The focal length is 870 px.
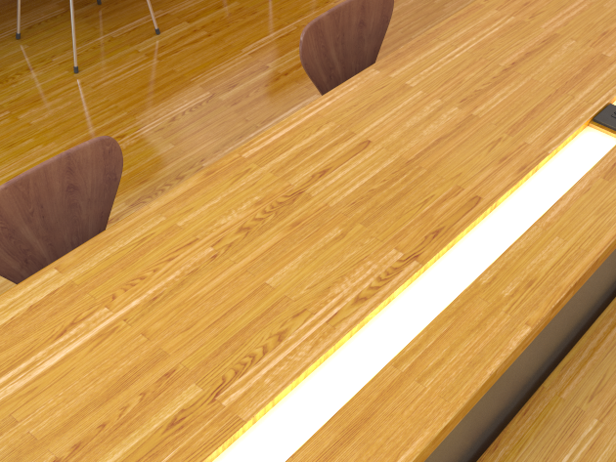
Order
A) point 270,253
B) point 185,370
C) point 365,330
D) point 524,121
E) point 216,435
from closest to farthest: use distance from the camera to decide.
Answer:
1. point 216,435
2. point 185,370
3. point 365,330
4. point 270,253
5. point 524,121

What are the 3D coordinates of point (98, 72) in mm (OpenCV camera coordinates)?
(-787, -594, 3252)

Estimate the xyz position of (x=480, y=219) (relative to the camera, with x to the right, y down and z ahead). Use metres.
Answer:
(0.36, -0.02, 1.79)

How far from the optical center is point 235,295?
158cm

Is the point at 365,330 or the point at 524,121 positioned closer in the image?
the point at 365,330

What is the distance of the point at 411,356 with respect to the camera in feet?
4.90

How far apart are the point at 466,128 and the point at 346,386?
80 cm

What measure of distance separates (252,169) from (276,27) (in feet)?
6.04

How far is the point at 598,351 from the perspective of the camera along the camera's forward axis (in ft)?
6.35

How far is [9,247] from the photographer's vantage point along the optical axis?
1698 millimetres

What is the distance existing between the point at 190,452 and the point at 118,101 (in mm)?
2028

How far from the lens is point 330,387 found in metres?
1.46

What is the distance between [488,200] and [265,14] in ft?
6.86

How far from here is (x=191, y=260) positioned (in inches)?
64.8

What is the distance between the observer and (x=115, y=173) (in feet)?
6.02

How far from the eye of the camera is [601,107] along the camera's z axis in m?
2.10

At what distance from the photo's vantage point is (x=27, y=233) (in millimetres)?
1726

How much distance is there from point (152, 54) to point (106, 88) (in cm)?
29

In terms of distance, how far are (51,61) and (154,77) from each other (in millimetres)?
416

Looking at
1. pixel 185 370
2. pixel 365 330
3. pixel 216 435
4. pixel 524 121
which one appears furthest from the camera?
pixel 524 121

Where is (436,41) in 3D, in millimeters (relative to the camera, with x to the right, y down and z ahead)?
(340, -502, 2313)

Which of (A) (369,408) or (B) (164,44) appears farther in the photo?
(B) (164,44)
